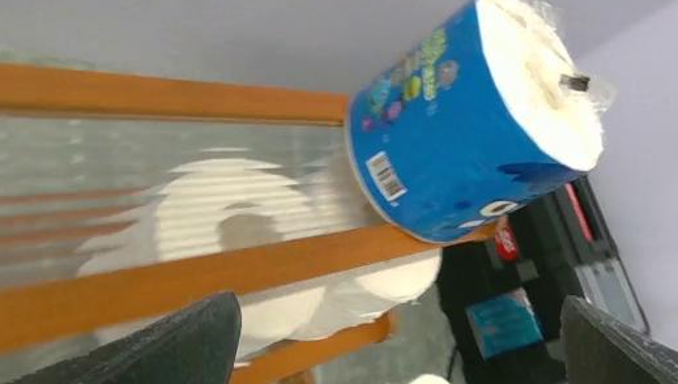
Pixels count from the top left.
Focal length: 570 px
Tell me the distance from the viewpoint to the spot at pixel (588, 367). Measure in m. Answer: About 0.115 m
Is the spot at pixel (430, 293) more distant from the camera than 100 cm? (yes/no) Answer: No
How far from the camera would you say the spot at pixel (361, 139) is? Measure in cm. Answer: About 32.0 cm
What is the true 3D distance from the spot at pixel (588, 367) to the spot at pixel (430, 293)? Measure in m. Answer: About 0.671 m
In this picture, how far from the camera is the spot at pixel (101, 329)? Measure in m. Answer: About 0.206 m
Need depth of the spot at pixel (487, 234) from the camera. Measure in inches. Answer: About 15.2 in
